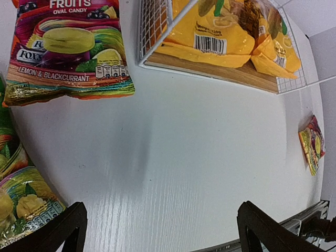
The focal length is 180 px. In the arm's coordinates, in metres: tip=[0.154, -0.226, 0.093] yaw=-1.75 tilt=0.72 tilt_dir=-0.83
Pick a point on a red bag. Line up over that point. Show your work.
Red bag: at (68, 46)
Going straight down, the gripper lands at: (119, 182)
Error right in the image: about -0.061 m
Error up in the image: about 0.130 m
Image right, in the arm's axes = (cos(yaw), sin(yaw)) = (cos(-1.75), sin(-1.75)) = (-0.178, -0.984)
Image up, in the arm's axes = (-sin(yaw), cos(yaw)) = (0.984, -0.178)
Move = error right * image right + error up * image up = -0.061 * (-0.178, -0.984) + 0.130 * (0.984, -0.178) = (0.139, 0.037) m
New position = tip + move = (0.154, -0.226) + (0.139, 0.037) = (0.293, -0.189) m
Length of the move = sqrt(0.139^2 + 0.037^2) = 0.144 m
Lined up already (within 0.02 m)? 0.144 >= 0.02, so no
